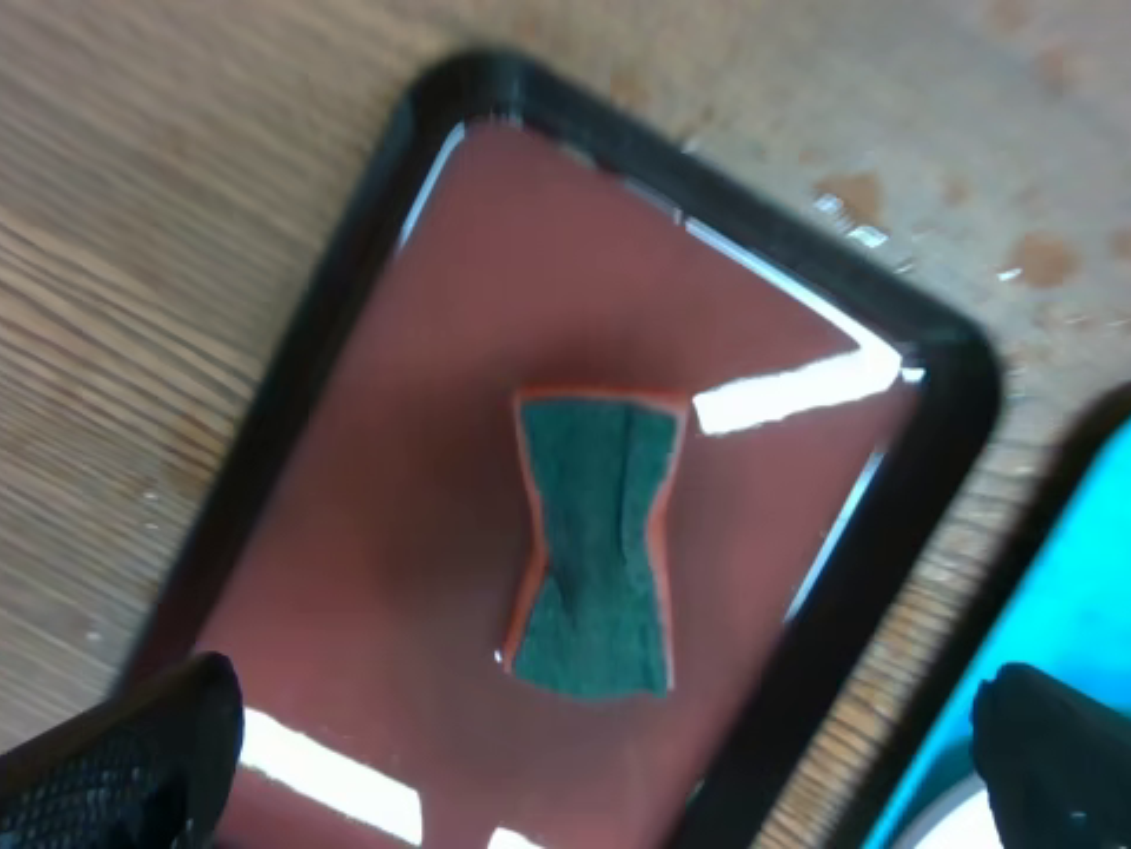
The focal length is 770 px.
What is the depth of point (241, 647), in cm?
24.5
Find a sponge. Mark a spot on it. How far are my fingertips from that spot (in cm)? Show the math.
Where the fingertips would meet: pixel (605, 698), depth ≈ 9.5 cm
Sponge: pixel (599, 548), depth ≈ 22.4 cm
Forward = object depth − fingertip depth = 22.4 − 9.5 = 12.9 cm
Right of the fingertips ≈ -0.3 cm
Down from the fingertips ≈ 0.2 cm
Distance = √(forward² + right² + down²) = √(12.9² + (-0.3)² + 0.2²) = 12.9 cm
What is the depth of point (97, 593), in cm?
24.5
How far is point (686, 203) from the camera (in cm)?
24.1
